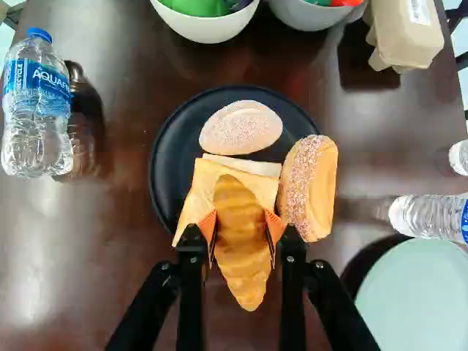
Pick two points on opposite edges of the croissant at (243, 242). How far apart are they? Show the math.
Physical size ≈ 12.4 cm
Opposite edges: (243, 185), (243, 308)
Size in pixels = 308 - 185 = 123 px
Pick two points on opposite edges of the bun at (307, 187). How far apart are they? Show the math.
Physical size ≈ 7.0 cm
Opposite edges: (279, 185), (335, 190)
Size in pixels = sqrt((335 - 279)^2 + (190 - 185)^2) = 56 px
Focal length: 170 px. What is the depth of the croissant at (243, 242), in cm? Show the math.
Distance from the camera = focal length * physical size / size in pixels = 170 * 12.4 / 123 = 17.1 cm
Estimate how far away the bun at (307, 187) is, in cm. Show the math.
Distance from the camera = focal length * physical size / size in pixels = 170 * 7.0 / 56 = 21.2 cm
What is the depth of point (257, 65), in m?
0.278
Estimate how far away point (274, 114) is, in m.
0.225
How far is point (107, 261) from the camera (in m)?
0.224
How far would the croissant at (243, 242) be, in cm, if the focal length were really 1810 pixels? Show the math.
Distance from the camera = focal length * physical size / size in pixels = 1810 * 12.4 / 123 = 182.5 cm
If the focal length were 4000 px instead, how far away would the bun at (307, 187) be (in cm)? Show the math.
Distance from the camera = focal length * physical size / size in pixels = 4000 * 7.0 / 56 = 500.0 cm
